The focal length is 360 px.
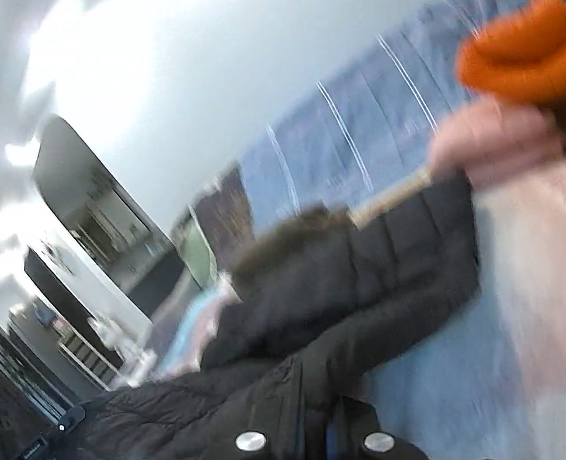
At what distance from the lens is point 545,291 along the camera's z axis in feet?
0.739

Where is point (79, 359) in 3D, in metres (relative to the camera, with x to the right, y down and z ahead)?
(-2.509, 1.455, 3.658)

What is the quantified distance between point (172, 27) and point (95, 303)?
2.896 m

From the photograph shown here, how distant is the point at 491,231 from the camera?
0.355 meters

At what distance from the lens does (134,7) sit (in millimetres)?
1602

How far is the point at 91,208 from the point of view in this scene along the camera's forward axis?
162.93 inches

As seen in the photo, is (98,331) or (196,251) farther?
(98,331)

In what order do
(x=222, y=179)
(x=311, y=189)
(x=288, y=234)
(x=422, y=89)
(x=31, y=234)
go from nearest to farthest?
(x=288, y=234) < (x=422, y=89) < (x=311, y=189) < (x=222, y=179) < (x=31, y=234)

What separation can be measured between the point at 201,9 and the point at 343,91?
85.8cm

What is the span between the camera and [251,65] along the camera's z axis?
1.533 metres

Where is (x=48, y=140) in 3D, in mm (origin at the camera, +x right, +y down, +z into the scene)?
(-2189, -908, 2782)

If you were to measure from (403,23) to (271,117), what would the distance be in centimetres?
73.5

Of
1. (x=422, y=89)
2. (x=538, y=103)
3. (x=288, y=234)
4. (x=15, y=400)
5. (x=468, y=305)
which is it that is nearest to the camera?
(x=468, y=305)

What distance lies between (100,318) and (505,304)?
3.912 m

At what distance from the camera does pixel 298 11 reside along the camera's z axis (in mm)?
1333

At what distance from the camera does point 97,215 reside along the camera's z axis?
4.187 meters

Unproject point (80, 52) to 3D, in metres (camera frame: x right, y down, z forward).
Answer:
(-1.322, -1.194, 1.873)

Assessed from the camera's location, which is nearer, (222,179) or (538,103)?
(538,103)

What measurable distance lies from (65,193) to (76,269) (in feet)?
3.036

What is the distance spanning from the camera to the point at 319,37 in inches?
53.17

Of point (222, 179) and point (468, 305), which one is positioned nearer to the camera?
point (468, 305)

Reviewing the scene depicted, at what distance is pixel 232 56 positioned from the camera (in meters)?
1.548

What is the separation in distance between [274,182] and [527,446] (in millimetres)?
1425
